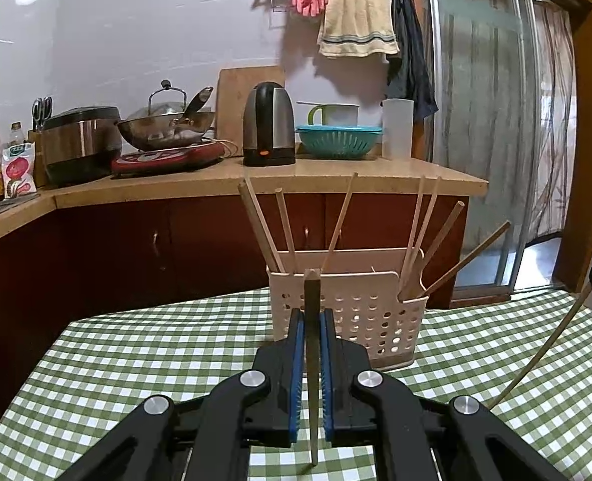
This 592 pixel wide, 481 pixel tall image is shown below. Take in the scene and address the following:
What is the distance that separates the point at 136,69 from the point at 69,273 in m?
0.87

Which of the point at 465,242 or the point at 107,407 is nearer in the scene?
the point at 107,407

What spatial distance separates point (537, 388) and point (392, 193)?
50.5cm

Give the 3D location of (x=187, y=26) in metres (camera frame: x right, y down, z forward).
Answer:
(-0.455, -0.872, 0.984)

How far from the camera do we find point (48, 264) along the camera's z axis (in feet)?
2.07

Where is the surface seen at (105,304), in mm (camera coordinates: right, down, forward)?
(-557, 183, 763)

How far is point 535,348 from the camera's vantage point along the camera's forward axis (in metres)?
0.35

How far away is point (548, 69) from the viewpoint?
1.23m

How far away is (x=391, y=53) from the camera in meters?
0.94

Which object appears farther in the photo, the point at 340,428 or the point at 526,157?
the point at 526,157

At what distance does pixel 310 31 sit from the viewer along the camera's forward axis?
1014 millimetres

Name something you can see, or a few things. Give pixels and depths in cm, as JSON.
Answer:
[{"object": "basket", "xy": [352, 320], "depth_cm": 32.9}]

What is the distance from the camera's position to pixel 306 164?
2.756 ft

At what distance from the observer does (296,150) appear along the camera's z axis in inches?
44.34

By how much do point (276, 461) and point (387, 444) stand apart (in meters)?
0.26

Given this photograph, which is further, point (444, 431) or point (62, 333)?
point (62, 333)

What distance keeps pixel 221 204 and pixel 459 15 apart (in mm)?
1630

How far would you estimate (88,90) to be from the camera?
104.1cm
